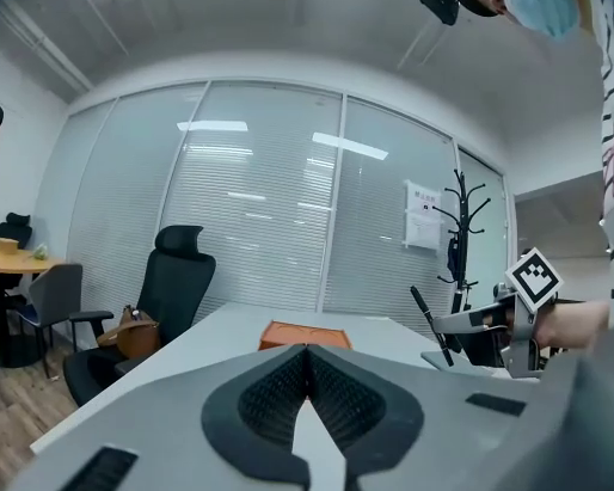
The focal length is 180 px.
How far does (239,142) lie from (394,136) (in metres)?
1.166

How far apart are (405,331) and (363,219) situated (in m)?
0.717

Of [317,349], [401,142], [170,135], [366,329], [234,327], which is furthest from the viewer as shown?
[401,142]

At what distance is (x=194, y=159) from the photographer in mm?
1043

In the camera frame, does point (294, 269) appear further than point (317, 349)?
Yes

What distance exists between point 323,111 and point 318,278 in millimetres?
1215

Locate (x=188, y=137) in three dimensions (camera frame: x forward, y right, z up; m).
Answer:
(1.050, -0.835, 0.774)

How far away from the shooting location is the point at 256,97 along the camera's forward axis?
1.144m

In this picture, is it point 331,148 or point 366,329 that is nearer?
point 366,329

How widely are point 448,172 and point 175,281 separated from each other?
2121 millimetres

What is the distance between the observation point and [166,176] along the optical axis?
100.2 cm

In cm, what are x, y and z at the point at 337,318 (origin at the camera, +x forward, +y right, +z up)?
(96.4, 17.3, -41.2)

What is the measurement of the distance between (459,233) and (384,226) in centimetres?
49.4

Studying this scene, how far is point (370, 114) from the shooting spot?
124.5cm

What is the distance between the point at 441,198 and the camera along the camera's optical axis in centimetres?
124.9

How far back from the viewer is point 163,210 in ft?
3.214

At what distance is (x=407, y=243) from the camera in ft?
3.836

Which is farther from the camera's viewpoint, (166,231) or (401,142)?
(401,142)

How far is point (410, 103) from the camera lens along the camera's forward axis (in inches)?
52.53

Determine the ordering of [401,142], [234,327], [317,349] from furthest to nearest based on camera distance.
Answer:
[401,142] > [234,327] > [317,349]

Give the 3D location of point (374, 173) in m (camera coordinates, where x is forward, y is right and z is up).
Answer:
(1.189, 0.471, 0.508)

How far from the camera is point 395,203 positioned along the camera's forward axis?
1.188m

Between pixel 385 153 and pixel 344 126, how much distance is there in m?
0.360
